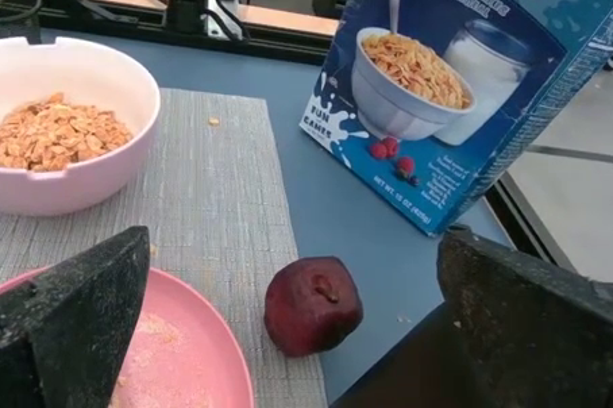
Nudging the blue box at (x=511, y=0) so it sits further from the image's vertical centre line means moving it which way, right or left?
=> Right
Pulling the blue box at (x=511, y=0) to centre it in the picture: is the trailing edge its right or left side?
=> Right
